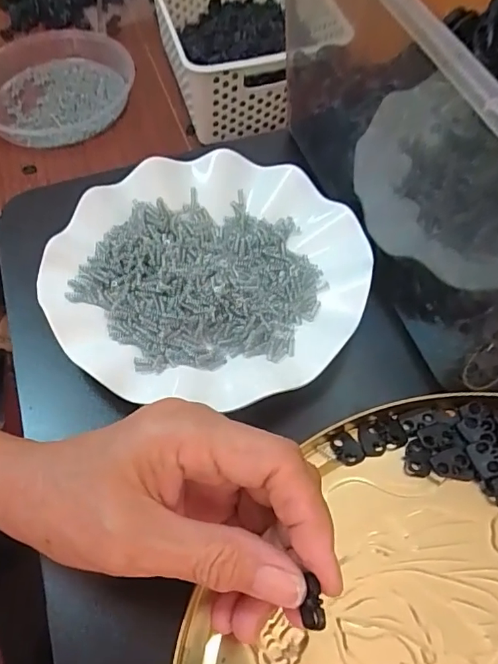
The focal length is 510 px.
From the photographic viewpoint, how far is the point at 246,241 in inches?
12.87

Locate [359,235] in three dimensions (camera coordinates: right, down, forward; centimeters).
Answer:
(6.2, -5.4, 31.7)

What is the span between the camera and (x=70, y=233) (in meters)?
0.316

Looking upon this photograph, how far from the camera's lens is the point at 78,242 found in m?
0.315

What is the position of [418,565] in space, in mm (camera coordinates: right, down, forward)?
(77, 109, 234)

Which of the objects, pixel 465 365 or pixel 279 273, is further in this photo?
pixel 279 273

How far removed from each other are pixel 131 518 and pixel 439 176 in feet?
0.814

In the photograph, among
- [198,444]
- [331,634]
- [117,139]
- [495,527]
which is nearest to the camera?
[198,444]

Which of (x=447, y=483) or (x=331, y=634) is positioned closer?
(x=331, y=634)

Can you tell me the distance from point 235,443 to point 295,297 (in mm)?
154

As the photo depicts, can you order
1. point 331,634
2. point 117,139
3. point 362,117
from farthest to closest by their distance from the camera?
1. point 117,139
2. point 362,117
3. point 331,634

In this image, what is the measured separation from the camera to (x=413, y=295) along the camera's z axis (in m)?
0.295

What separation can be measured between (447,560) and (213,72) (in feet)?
1.910

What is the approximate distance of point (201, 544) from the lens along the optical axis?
0.164 metres

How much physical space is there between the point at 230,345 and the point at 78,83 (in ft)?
2.369

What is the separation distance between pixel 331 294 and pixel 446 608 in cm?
16.9

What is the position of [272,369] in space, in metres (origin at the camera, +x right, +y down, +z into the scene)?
(0.012, 0.021, 0.277)

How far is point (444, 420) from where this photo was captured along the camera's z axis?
0.897 feet

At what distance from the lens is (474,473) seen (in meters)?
0.258

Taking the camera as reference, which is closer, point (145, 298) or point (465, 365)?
point (465, 365)

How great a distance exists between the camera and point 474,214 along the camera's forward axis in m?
0.283

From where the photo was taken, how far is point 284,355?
0.922 ft

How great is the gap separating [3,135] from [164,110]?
0.768 ft
